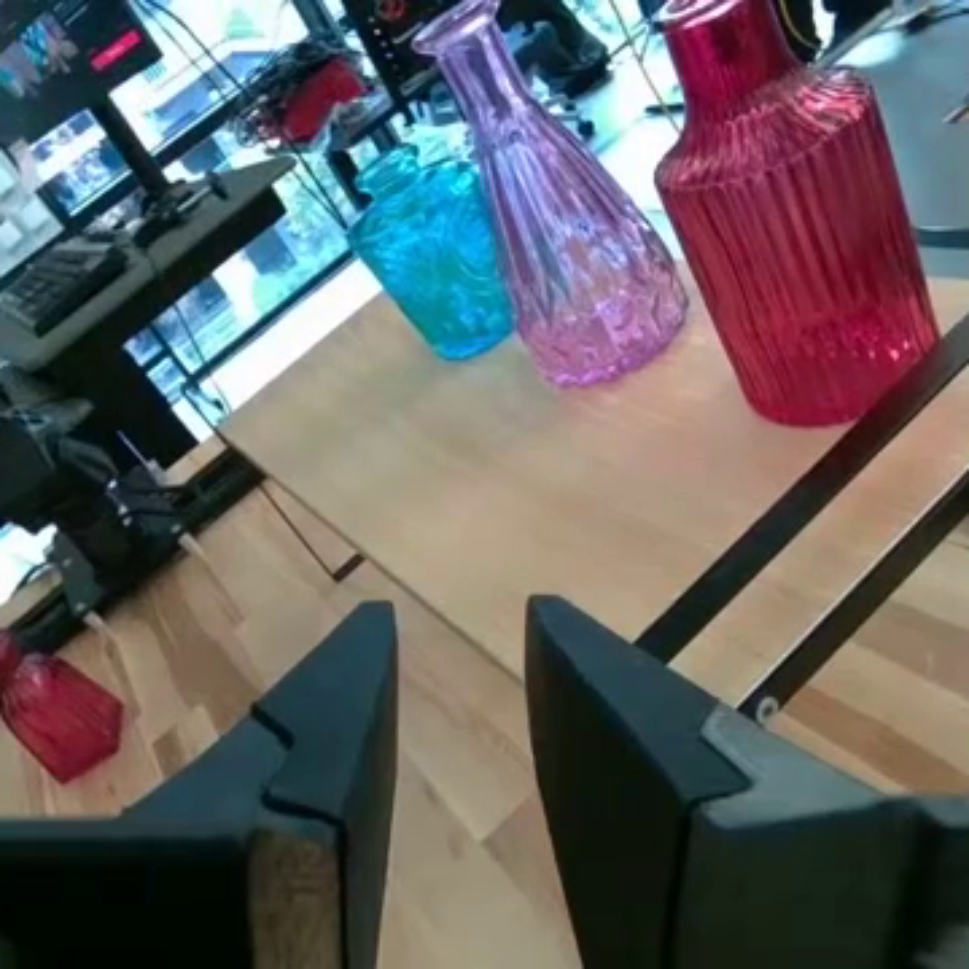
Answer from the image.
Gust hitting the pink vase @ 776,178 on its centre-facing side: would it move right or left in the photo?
right

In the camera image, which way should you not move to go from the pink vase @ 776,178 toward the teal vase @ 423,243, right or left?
right

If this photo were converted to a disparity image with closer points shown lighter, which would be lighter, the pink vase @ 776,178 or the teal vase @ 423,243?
the pink vase

